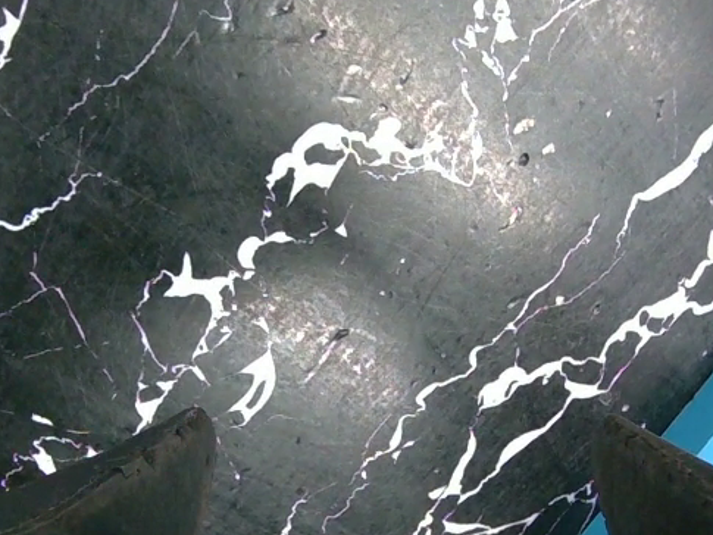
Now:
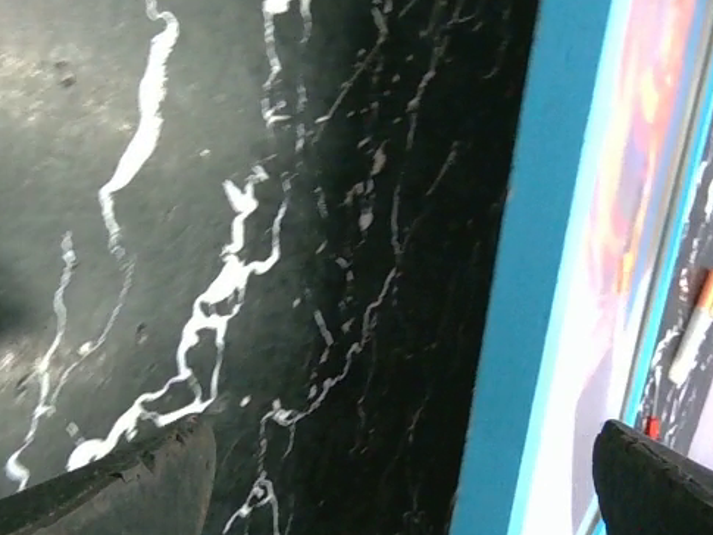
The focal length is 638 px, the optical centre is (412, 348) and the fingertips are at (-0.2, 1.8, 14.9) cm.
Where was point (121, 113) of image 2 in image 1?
[676, 149]
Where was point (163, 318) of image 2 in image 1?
[615, 308]
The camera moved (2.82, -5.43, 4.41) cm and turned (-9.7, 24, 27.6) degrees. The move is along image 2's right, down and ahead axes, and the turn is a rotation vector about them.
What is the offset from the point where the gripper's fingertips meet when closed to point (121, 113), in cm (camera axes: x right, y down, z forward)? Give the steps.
Match in image 1: (676, 149)
Lens distortion: small
Without the rotation = (676, 149) rotated by (9.7, -24, -27.6) degrees = (264, -3)
Disparity in x = 264 - 121 = 143 px
Pixels from centre = 264 - 412 = -148 px
Depth = (focal length × move right - pixels from centre × move ahead) / disparity = (638 × 2.82 - (-148) × 4.41) / 143 = (1799.16 - (-652.68)) / 143 = 2451.84 / 143 = 17.1 cm
Right of the camera = (x - centre x) × depth / focal length = (121 - 412) × 17.1 / 638 = -7.8 cm
Down from the camera = (y - centre y) × depth / focal length = (113 - 348) × 17.1 / 638 = -6.3 cm
Offset = (right, down, depth) - fingertips = (-7.8, -6.3, 17.1) - (-0.2, 1.8, 14.9) = (-7.6, -8.1, 2.2) cm
Between the fingers? no
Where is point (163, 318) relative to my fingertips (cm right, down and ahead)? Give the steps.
Match in image 1: (615, 308)
Lens distortion: small
Without the rotation = (615, 308) rotated by (9.7, -24, -27.6) degrees = (285, 176)
Disparity in y = 176 - 318 = -142 px
Pixels from centre = 176 - 348 = -172 px
Depth = (focal length × move down - pixels from centre × move ahead) / disparity = (638 × (-5.43) - (-172) × 4.41) / (-142) = (-3464.34 - (-758.52)) / (-142) = -2705.82 / (-142) = 19.1 cm
Right of the camera = (x - centre x) × depth / focal length = (163 - 412) × 19.1 / 638 = -7.5 cm
Down from the camera = (y - centre y) × depth / focal length = (318 - 348) × 19.1 / 638 = -0.9 cm
Offset = (right, down, depth) - fingertips = (-7.5, -0.9, 19.1) - (-0.2, 1.8, 14.9) = (-7.3, -2.7, 4.2) cm
Between the fingers? no
